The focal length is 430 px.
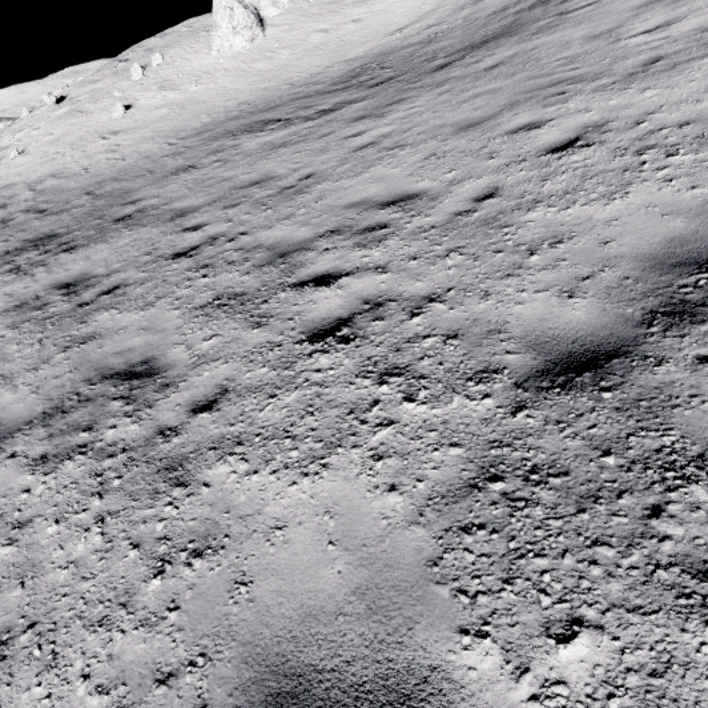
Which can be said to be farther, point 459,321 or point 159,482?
point 459,321

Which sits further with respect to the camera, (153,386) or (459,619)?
(153,386)

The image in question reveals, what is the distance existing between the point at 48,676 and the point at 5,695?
0.26m

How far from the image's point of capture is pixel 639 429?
251 centimetres

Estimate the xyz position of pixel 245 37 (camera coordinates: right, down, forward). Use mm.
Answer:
(-5319, -15416, 21012)

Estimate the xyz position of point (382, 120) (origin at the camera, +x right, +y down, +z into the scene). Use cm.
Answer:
(63, -517, 958)

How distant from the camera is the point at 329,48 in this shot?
1937 cm

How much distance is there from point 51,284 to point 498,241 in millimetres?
7804

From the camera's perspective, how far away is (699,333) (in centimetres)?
291

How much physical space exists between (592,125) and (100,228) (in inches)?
388

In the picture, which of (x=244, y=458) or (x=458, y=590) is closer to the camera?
(x=458, y=590)

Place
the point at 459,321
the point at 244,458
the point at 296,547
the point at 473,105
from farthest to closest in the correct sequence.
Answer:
the point at 473,105 > the point at 459,321 > the point at 244,458 > the point at 296,547

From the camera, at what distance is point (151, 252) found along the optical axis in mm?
7575

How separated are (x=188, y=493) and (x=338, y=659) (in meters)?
1.67

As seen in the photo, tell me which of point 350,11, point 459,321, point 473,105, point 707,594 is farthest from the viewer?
point 350,11

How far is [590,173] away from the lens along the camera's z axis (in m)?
4.96

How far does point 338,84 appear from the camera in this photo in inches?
572

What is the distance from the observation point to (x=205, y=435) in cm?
360

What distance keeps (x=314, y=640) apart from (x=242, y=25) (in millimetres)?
25876

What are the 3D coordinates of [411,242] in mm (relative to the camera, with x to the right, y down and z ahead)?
(683, -1312, 5099)

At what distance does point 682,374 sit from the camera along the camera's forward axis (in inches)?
106

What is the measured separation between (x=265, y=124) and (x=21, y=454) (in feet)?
39.8

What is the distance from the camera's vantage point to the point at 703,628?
5.72ft
